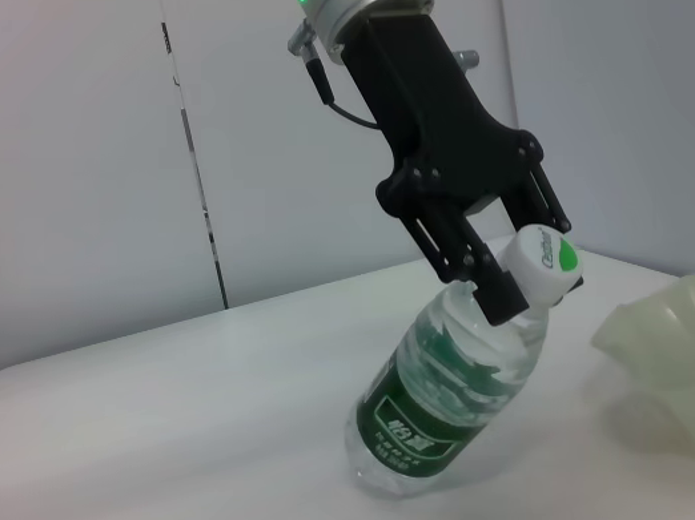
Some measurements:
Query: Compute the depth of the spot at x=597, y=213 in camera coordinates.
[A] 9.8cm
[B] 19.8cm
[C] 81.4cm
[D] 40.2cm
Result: C
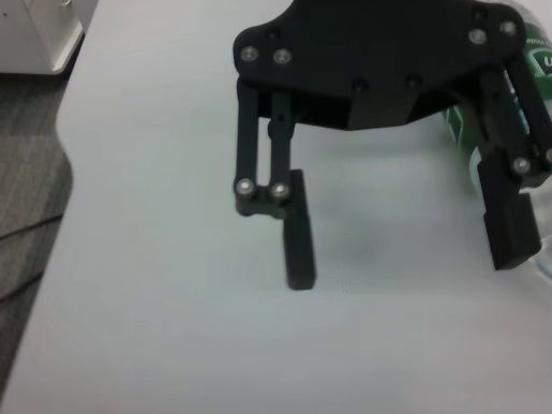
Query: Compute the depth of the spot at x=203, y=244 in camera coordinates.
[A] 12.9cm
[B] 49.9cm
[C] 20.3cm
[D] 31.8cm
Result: D
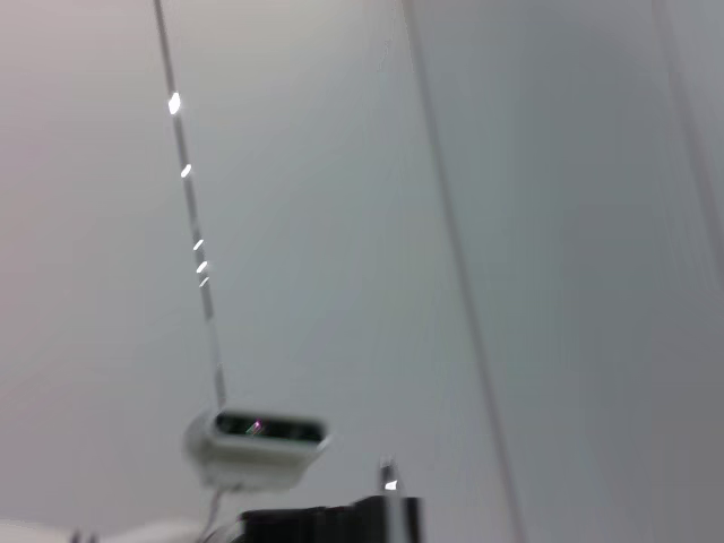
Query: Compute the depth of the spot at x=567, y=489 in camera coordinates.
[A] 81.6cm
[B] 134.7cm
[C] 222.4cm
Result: A
